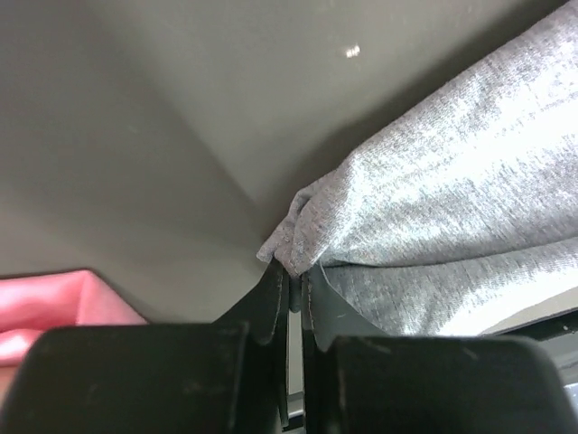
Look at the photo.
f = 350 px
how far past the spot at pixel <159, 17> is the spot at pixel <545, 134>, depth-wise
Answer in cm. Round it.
3 cm

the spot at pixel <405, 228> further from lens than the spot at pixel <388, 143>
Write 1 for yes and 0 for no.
1

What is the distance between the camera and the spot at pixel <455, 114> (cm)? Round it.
11 cm

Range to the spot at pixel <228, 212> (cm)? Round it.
14 cm

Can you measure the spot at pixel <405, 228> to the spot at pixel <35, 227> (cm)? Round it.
14 cm

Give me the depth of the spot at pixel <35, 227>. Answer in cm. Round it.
13 cm

